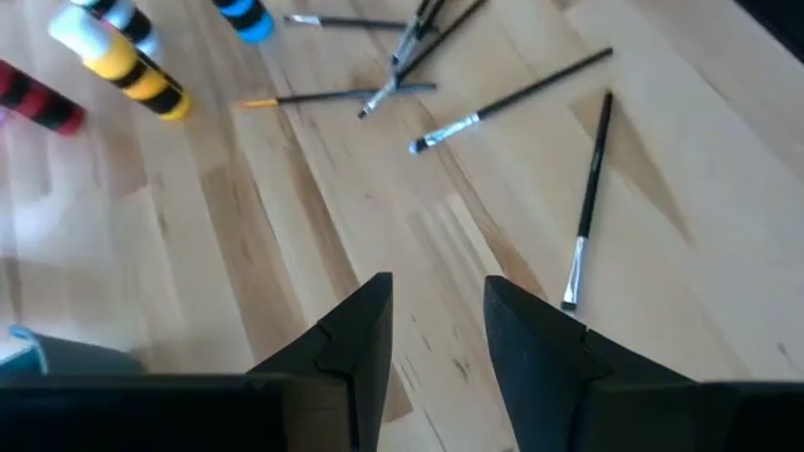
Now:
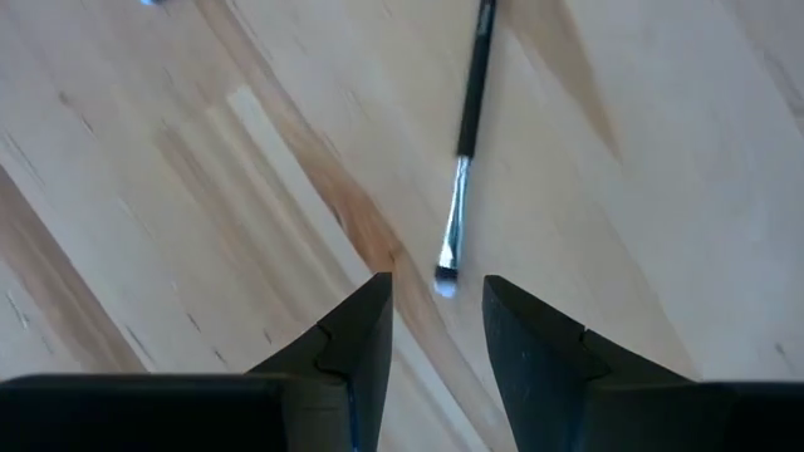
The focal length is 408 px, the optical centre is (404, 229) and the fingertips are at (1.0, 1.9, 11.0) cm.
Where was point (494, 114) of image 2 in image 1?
[602, 214]
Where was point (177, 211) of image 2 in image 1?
[413, 256]
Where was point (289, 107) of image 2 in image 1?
[479, 204]
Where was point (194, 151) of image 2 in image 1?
[426, 224]
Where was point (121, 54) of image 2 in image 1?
[398, 177]
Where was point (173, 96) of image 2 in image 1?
[419, 197]
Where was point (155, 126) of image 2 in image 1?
[409, 211]
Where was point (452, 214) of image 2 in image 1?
[573, 270]
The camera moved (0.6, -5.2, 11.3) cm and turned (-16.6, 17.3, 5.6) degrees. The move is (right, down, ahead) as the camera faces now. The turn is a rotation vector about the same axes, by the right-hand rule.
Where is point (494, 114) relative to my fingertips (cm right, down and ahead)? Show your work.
Match in image 1: (602, 214)
Lens distortion: small, but the shift is too small to rely on once the turn is undone
Estimated depth ≈ 15.7 cm
Right of the camera = (x - centre x) · depth / focal length = (494 - 404) · 15.7 / 408 = 3.5 cm
Down from the camera = (y - centre y) · depth / focal length = (114 - 229) · 15.7 / 408 = -4.4 cm
Offset = (right, down, depth) - fingertips = (3.5, -4.4, 15.7) - (1.0, 1.9, 11.0) = (2.5, -6.3, 4.7) cm
Between the fingers? no
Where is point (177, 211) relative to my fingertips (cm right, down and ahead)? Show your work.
Match in image 1: (413, 256)
Lens distortion: small
Corrected for the turn = (413, 256) rotated by (16.6, -17.3, -5.6) degrees = (281, 139)
Shift in x = 281 - 177 = 104 px
Pixels from centre = 281 - 404 = -123 px
Depth = (focal length · move right - pixels from centre · move ahead) / shift = (408 · 0.6 - (-123) · 11.3) / 104 = (244.8 - (-1389.9)) / 104 = 1634.7 / 104 = 15.7 cm
Right of the camera = (x - centre x) · depth / focal length = (177 - 404) · 15.7 / 408 = -8.7 cm
Down from the camera = (y - centre y) · depth / focal length = (211 - 229) · 15.7 / 408 = -0.7 cm
Offset = (right, down, depth) - fingertips = (-8.7, -0.7, 15.7) - (1.0, 1.9, 11.0) = (-9.7, -2.6, 4.7) cm
Between the fingers? no
